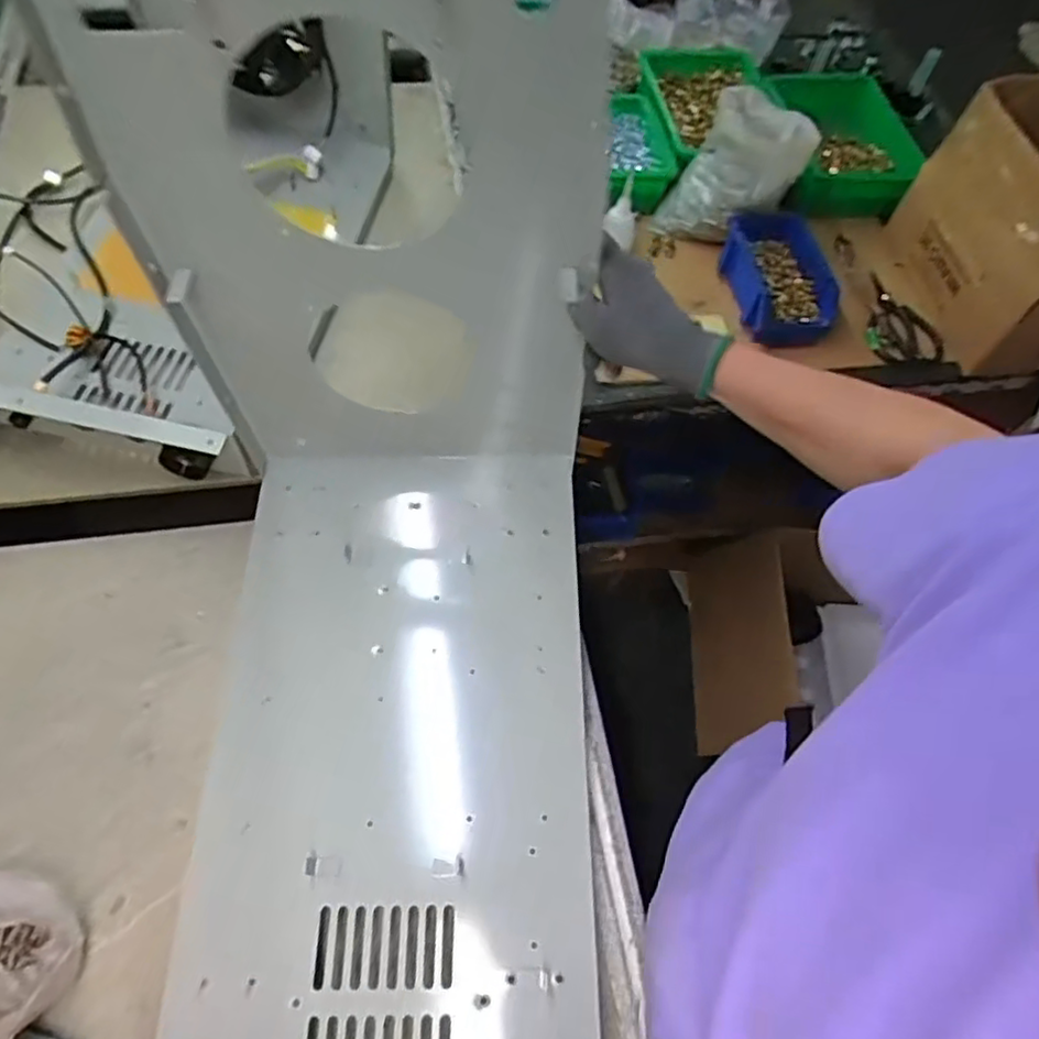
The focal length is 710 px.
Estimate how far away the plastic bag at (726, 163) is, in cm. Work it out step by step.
Endpoints: (758, 88), (677, 236)
True size ≈ 21.9 cm
Size in pixels = √((758 − 677)² + (236 − 88)²) = 169 px
Depth = focal length × true size / size in pixels = 710 × 21.9 / 169 = 92.0 cm
